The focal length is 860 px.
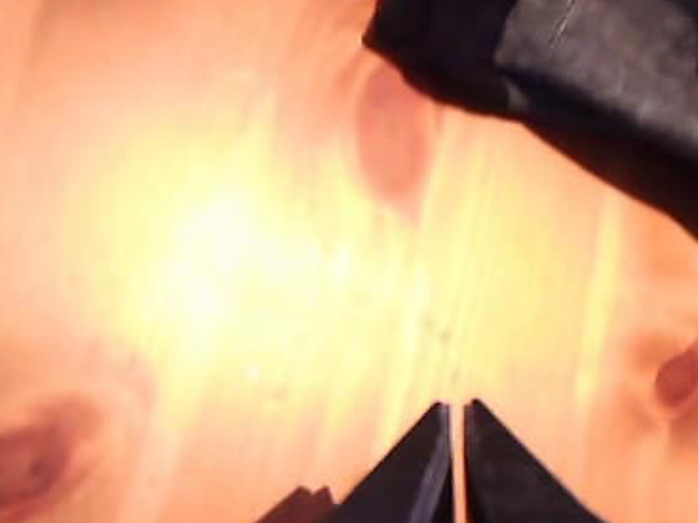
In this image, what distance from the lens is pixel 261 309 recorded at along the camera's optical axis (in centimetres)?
18.8

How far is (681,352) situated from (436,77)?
9.4 cm

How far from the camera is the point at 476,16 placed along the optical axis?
0.195 meters

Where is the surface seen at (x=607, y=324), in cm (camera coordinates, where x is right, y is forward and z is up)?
(6.4, 20.9, -1.6)

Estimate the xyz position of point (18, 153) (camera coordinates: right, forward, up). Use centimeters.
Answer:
(-6.7, 18.3, 2.2)

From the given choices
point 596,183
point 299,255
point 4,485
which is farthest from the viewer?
point 596,183

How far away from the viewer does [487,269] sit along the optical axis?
20.4 centimetres

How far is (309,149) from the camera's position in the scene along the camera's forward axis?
0.652 feet

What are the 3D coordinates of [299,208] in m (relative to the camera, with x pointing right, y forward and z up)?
(-0.011, 0.195, 0.012)

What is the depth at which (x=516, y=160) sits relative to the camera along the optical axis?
0.213 meters

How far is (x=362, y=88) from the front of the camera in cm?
20.6

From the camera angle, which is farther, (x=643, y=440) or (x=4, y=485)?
(x=643, y=440)

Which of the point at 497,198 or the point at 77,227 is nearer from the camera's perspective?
the point at 77,227

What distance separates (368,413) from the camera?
0.189 m

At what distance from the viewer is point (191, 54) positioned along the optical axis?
0.197 meters

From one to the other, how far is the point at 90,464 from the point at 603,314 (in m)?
0.121

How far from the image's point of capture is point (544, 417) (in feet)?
0.655

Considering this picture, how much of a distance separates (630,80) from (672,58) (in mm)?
11

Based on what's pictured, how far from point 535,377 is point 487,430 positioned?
88mm

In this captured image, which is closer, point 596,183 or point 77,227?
point 77,227

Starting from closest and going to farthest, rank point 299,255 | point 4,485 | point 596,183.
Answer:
point 4,485
point 299,255
point 596,183

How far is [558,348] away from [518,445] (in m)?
0.098

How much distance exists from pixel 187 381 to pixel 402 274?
0.173 ft
